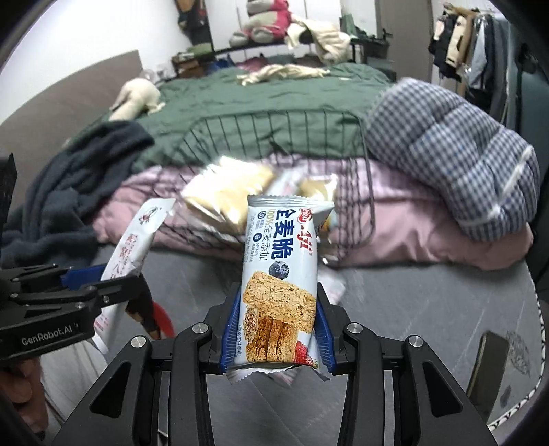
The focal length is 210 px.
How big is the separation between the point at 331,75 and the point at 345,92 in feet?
1.593

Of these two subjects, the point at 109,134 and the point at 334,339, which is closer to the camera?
the point at 334,339

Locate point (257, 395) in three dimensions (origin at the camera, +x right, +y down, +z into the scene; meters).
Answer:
(-0.022, 0.199, 0.199)

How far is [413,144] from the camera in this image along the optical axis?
0.901 feet

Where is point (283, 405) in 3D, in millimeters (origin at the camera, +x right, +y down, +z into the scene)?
(9, 208, 188)

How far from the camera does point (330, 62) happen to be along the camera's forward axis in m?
1.168

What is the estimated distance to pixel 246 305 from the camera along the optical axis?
3.96 inches

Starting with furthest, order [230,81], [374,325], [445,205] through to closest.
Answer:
[230,81]
[445,205]
[374,325]

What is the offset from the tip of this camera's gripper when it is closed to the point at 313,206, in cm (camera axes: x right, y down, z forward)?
(2.3, -5.3, 0.1)

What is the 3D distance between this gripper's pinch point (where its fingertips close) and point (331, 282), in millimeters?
161

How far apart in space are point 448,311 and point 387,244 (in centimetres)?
15.9

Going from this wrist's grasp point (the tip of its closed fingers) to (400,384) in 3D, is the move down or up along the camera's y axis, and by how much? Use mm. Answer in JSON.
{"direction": "down", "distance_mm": 21}

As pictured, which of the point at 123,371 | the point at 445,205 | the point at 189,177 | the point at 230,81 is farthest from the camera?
the point at 230,81

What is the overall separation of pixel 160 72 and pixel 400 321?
240.0cm

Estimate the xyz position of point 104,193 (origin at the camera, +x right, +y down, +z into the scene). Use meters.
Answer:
(-0.461, -0.102, 0.420)

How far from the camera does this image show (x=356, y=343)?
67 millimetres

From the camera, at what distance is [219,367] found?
0.203 ft

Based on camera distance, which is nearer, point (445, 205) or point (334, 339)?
point (334, 339)

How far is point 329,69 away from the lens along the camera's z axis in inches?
44.01

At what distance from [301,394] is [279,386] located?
29mm

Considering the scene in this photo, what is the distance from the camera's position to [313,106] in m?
0.602

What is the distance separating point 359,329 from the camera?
0.073 metres

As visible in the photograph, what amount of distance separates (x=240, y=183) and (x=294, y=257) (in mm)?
194

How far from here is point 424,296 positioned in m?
0.255

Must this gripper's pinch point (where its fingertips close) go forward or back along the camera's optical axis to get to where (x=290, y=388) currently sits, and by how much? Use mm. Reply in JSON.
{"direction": "forward", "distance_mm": 74}

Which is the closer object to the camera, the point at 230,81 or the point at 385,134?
the point at 385,134

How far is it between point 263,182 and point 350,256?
0.546 feet
